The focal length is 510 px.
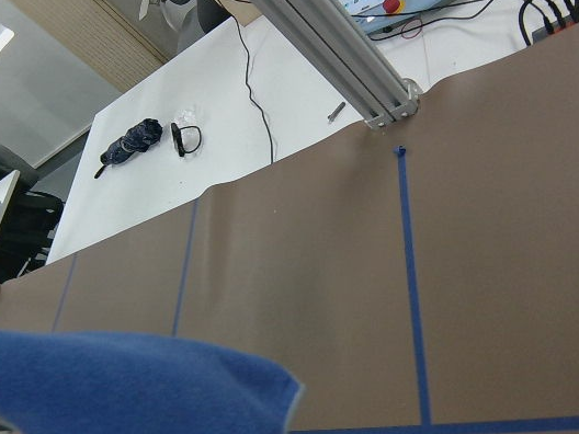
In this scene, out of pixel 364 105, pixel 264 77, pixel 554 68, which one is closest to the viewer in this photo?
pixel 554 68

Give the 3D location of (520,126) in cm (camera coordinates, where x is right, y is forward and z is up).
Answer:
(24.8, 55.6, 9.8)

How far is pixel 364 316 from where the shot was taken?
58.0cm

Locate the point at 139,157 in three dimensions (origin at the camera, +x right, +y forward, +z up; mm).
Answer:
(-412, 1375, 165)

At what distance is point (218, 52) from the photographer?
1346mm

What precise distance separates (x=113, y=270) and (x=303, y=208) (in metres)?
0.47

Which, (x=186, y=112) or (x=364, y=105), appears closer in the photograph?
(x=364, y=105)

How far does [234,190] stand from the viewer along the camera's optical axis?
0.84 m

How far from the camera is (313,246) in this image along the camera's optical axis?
2.218 feet

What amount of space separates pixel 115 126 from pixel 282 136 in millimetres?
800

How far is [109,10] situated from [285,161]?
2247 mm

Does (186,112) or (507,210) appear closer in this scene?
(507,210)

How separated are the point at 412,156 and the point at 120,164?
3.386ft

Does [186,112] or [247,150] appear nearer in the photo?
[247,150]

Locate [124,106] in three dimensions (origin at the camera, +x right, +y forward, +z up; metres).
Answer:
(-0.533, 1.607, 0.356)

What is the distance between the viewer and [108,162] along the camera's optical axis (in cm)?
144.7

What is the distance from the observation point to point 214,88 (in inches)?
50.04

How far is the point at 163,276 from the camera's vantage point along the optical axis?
86.8cm

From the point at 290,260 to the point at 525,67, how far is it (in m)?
0.37

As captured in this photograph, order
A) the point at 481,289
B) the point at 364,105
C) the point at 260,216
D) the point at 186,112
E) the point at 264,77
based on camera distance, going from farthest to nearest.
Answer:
the point at 186,112 > the point at 264,77 > the point at 260,216 > the point at 364,105 > the point at 481,289

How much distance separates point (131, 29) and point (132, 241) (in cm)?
206.9

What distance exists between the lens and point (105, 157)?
4.778 feet

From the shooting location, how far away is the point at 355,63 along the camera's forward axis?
0.59 meters
